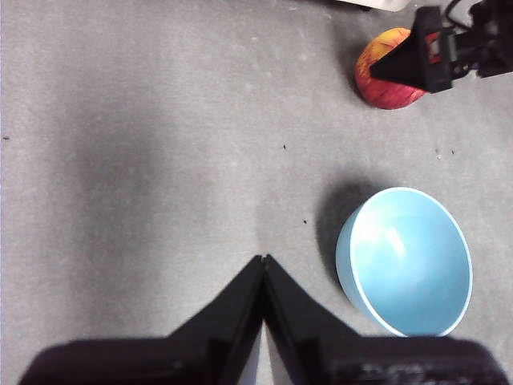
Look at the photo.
If a hook dragged the blue bowl at (405,265) horizontally until it lined up with the picture's centre, would it move left or right? left
Does the apple at (387,95) come after or before the image centre in a right-to-left scan? before
Suppose the apple at (387,95) was the goal and the gripper had been traveling to the left as the camera sees it. Has it stopped short or overshot? overshot
